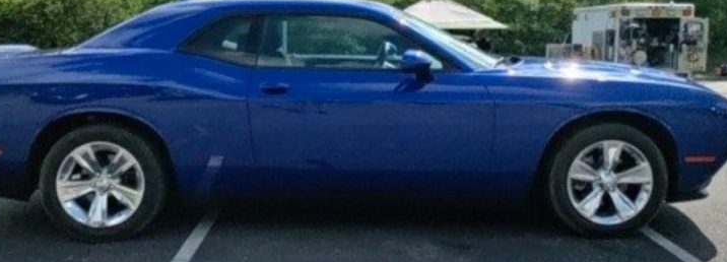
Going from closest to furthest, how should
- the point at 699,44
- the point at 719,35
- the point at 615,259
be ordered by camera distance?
the point at 615,259 → the point at 699,44 → the point at 719,35

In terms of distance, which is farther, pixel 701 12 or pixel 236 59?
pixel 701 12

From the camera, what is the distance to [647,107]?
197 inches

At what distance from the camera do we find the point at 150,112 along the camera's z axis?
489cm

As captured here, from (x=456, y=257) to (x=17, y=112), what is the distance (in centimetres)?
252

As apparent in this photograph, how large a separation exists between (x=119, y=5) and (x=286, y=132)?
2156 cm

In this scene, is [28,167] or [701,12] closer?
[28,167]

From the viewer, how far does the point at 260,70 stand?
4952mm

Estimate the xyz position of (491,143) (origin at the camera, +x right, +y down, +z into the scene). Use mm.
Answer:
(705, 69, 4966)

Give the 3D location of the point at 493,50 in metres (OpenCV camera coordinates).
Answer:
(3.68, -2.28, 25.44)

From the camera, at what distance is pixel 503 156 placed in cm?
499

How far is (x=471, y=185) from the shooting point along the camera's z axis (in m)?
5.05

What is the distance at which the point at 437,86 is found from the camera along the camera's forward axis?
4931mm

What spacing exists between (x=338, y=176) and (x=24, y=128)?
176cm

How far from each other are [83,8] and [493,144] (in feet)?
70.5

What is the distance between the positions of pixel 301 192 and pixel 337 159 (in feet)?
1.02

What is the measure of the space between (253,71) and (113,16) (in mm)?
21267

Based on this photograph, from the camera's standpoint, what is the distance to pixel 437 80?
16.3 feet

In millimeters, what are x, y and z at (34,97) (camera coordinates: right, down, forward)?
(-1814, -181, 4884)

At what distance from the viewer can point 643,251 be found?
4932mm

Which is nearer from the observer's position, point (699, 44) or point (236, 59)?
point (236, 59)

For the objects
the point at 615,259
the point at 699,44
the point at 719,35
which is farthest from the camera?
the point at 719,35

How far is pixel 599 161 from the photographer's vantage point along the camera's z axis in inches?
201
